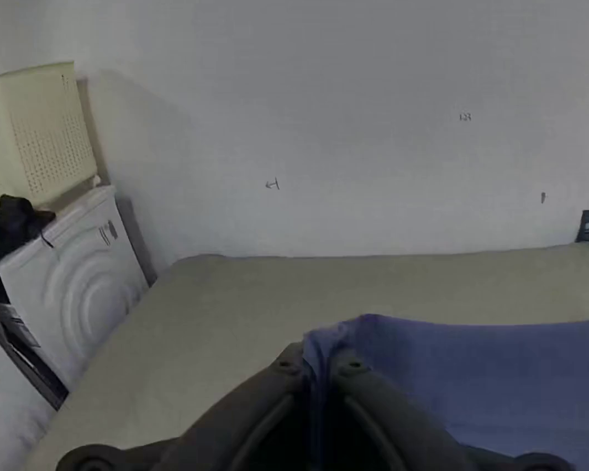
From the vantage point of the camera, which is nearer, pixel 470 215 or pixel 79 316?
pixel 79 316

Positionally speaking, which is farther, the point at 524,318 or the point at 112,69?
the point at 112,69

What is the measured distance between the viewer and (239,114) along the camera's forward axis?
3.104 feet

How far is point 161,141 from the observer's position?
1040 millimetres

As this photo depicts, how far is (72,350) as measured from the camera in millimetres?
786

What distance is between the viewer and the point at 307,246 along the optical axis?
114.1cm

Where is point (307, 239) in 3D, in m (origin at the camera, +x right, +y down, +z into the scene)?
(0.046, 0.013, 1.125)

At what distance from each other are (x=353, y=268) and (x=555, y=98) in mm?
908

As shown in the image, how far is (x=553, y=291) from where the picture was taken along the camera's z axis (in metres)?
0.720

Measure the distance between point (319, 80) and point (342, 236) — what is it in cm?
53.2

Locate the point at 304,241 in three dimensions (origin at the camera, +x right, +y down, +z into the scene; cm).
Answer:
(3.7, 2.1, 113.2)

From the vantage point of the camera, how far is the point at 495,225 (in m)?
0.970

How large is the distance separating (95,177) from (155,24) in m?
0.606

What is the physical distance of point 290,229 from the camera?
3.671 feet

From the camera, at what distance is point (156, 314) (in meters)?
0.910

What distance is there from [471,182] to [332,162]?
471 millimetres

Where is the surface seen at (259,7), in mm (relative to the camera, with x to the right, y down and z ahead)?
(-117, -673, 767)

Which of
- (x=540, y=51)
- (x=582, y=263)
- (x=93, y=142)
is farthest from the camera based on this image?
(x=93, y=142)

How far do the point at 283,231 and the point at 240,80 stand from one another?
542 millimetres

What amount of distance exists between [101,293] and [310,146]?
2.845 ft

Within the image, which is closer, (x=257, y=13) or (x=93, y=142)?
(x=257, y=13)

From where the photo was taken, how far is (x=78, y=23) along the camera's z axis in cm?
84.1

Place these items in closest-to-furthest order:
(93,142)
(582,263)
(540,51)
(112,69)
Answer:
(540,51), (582,263), (112,69), (93,142)
